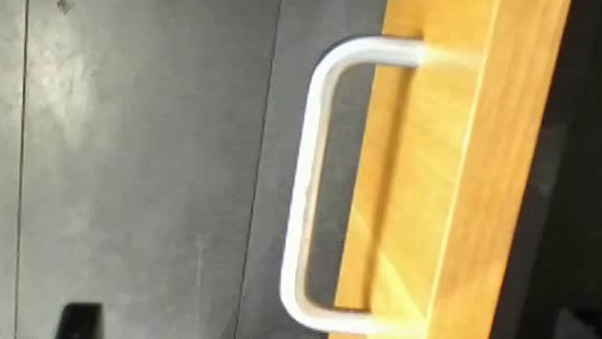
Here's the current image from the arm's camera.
Depth estimate for point (95, 94), please. (Unit: inches)
=> 40.3
Depth estimate for the drawer near (497, 171), please. (Unit: inches)
=> 9.0
Depth estimate for point (140, 283), please. (Unit: inches)
=> 43.1
Depth estimate for point (405, 119), please. (Unit: inches)
=> 11.2
